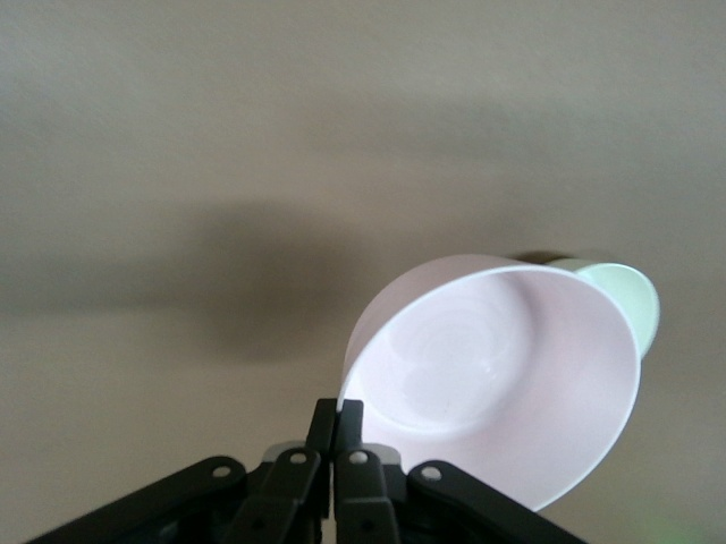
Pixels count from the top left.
### The white bowl located at (630, 292) from the spot at pixel (396, 224), distance?
0.202 m

### Distance, the spot at pixel (216, 18) to the pink bowl located at (488, 374)?
0.239 m

### Please give distance of the spot at pixel (533, 221) from the spot at pixel (280, 254).
0.188 m

### Which has the larger distance to the camera, the white bowl located at (630, 292) or the pink bowl located at (488, 374)?
The white bowl

### what is distance of the spot at pixel (280, 254) to the camera
0.299 m

### Depth to the spot at pixel (216, 18), please.
0.243 m

### Estimate how far from the lens the spot at pixel (523, 142) is.
0.306 m

### How far away from the viewer does the spot at pixel (396, 224) sit?
0.308 m

